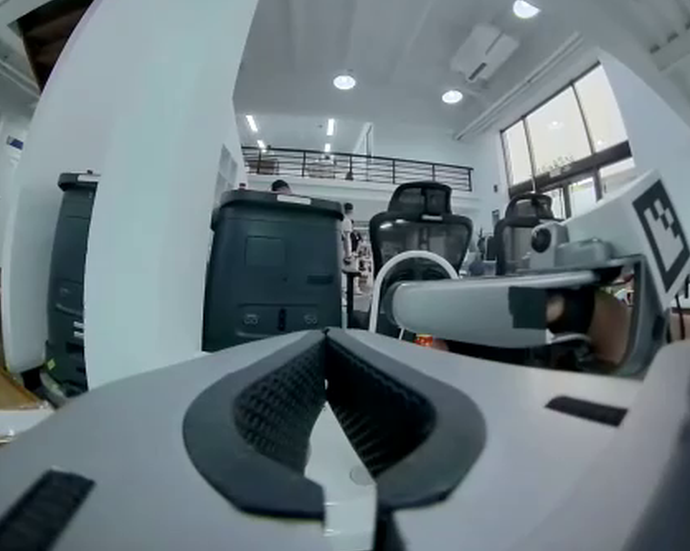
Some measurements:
Of the point at (144, 335) and the point at (454, 312), the shallower in depth is the point at (454, 312).
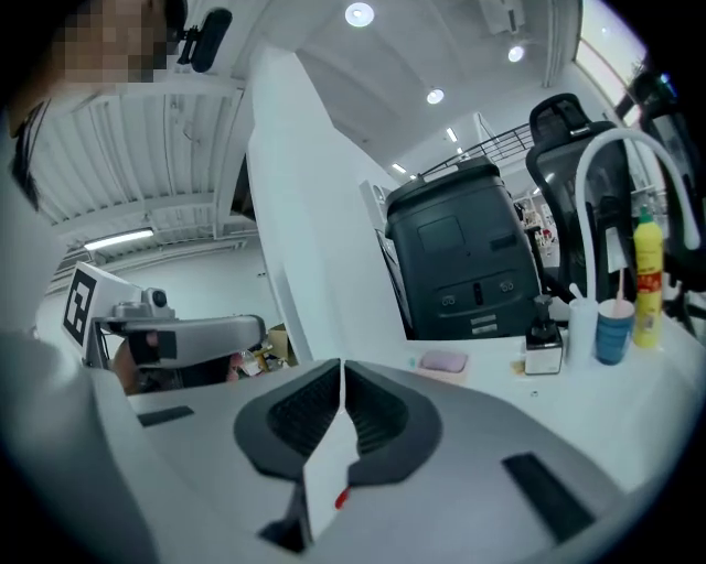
Of the point at (241, 238) and the point at (406, 154), the shallower in depth is the point at (241, 238).
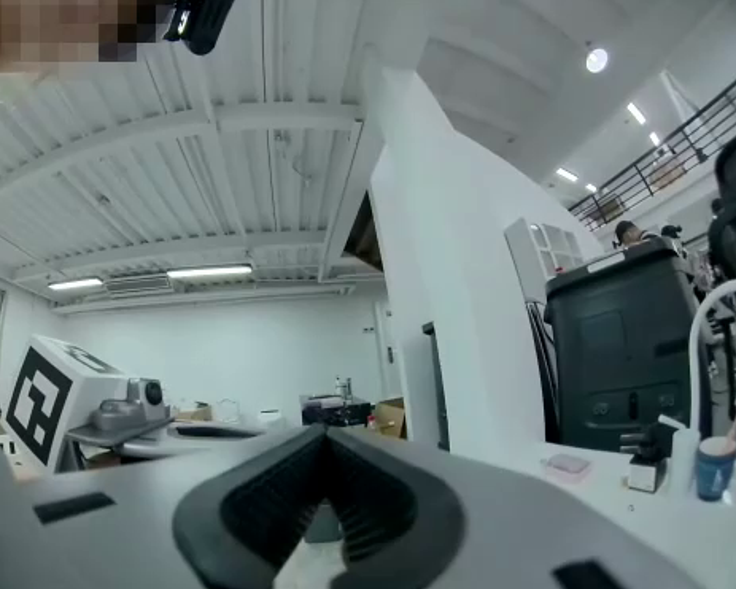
Of the point at (175, 150) and the point at (407, 102), the shallower in depth is the point at (407, 102).
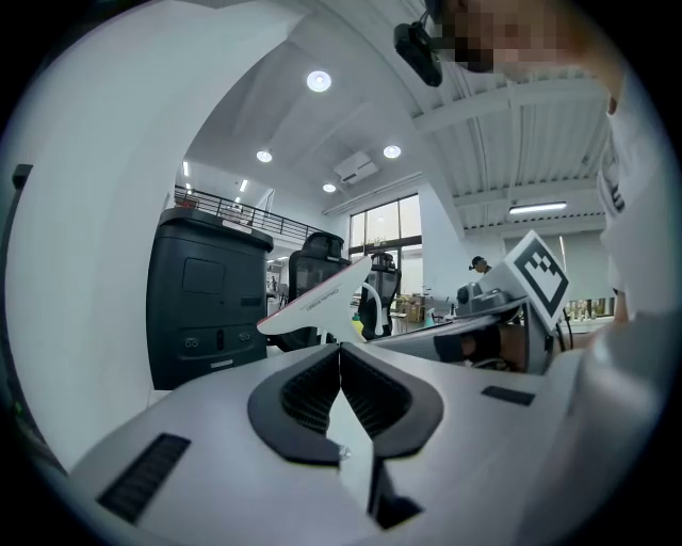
Of the point at (306, 226) and the point at (308, 165), the shallower in depth is the point at (308, 165).
